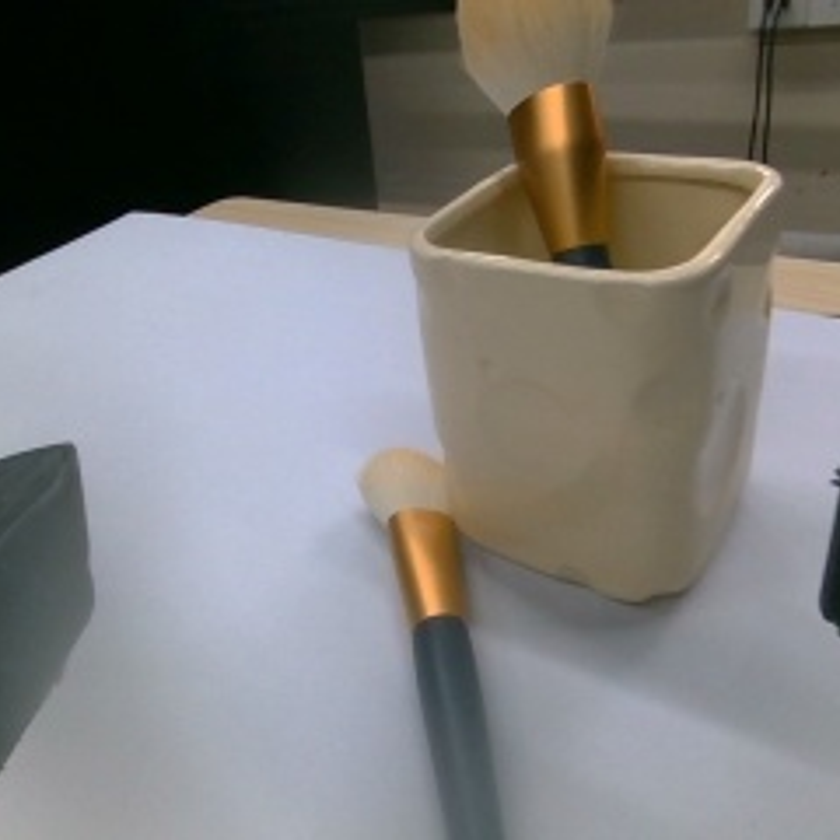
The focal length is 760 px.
Query: How wide do my fingers need to spread to hold the copper ferrule at column 558, row 117, in cm?
Result: about 2.3 cm
Query: Guess how far the dark tapered handle at column 442, row 642 is from the lens. Use cm.
Result: about 20.9 cm
Query: Is it the makeup brush at column 404, row 484 or the cream square cup at column 593, row 365 that's closer to the camera?
Result: the cream square cup
Query: Depth estimate for the copper ferrule at column 558, row 117, please. Use cm.
Result: about 21.5 cm
Query: What's the overall length of the copper ferrule at column 558, row 117, in cm?
Result: about 4.4 cm
